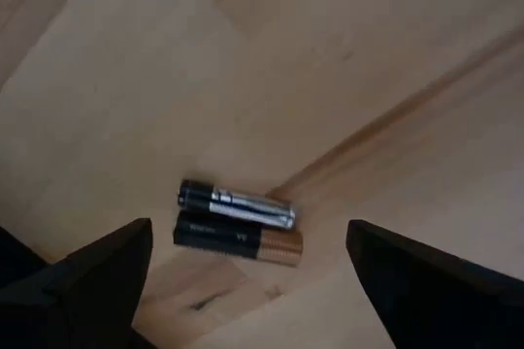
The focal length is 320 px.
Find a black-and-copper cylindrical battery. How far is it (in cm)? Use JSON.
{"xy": [211, 232], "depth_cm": 11.6}
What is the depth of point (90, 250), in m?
0.078
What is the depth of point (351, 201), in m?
0.120
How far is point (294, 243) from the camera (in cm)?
11.9
